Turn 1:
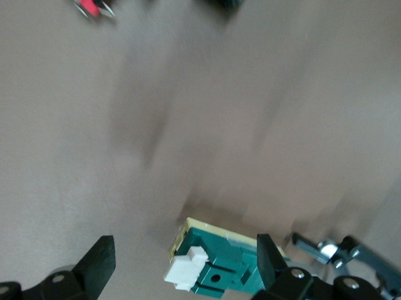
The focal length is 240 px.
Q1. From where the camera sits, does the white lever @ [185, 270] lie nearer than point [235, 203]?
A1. yes

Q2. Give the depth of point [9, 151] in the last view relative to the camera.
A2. 18.3cm

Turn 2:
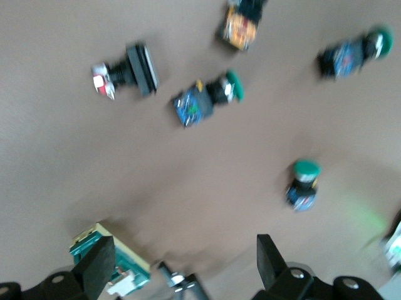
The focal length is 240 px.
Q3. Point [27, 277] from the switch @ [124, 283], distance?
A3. 13.8cm

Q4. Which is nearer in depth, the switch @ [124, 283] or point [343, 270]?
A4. the switch @ [124, 283]

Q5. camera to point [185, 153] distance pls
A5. 32.2cm

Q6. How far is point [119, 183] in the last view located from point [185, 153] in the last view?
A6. 9.4cm

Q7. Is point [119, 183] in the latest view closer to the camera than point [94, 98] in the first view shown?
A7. no

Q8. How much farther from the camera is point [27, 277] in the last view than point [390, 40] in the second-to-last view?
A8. 11.8cm

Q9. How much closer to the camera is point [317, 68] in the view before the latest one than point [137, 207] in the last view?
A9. 12.3cm

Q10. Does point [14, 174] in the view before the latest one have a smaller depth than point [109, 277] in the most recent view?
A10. no

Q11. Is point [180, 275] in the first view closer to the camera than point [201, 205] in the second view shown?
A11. yes

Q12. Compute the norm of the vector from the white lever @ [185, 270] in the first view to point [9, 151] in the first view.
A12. 16.4cm

